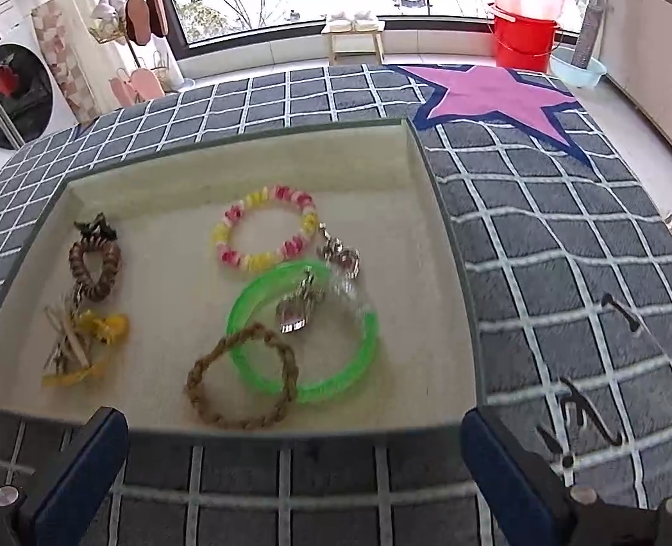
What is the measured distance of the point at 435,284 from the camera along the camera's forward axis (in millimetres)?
214

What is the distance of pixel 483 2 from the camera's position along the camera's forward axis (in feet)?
5.11

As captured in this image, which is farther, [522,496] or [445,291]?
[445,291]

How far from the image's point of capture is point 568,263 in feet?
0.69

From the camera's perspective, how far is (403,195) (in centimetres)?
26.1

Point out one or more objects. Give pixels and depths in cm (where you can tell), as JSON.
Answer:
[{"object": "green bangle", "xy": [304, 332]}, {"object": "yellow hair clip", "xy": [86, 339], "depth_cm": 20.3}, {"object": "pink-and-yellow bead bracelet", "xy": [267, 238]}, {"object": "black clip", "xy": [97, 227], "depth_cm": 25.2}, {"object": "braided rope ring", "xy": [240, 377]}, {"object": "pink star", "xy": [490, 99], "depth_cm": 34.5}]

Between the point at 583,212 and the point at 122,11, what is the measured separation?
1.87 metres

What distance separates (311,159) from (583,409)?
0.23 meters

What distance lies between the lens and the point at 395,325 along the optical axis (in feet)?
0.66

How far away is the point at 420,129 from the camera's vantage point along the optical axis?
31.5 centimetres

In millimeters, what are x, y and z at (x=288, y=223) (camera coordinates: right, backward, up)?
(-30, -250, 32)

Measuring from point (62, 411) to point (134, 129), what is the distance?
1.092 feet

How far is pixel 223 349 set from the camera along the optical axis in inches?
7.28

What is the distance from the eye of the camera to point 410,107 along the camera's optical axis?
1.103 feet

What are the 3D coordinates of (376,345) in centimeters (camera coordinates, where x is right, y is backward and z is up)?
(2.0, -19.2, -3.5)

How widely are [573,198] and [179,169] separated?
29.9 cm

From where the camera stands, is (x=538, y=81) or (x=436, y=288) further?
(x=538, y=81)

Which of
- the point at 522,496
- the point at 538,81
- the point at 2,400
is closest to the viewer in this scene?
the point at 522,496
